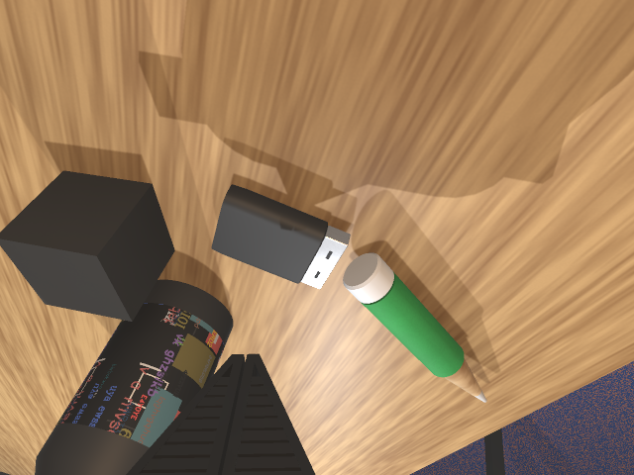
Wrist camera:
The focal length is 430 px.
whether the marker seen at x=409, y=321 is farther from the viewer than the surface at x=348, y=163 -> Yes
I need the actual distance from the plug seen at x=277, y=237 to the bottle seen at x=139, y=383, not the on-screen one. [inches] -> 3.5 in
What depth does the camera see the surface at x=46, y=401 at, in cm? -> 42.5 cm
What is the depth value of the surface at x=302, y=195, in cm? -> 16.2 cm
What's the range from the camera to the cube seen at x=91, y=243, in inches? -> 6.0 in
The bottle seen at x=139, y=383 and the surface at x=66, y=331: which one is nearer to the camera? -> The bottle seen at x=139, y=383
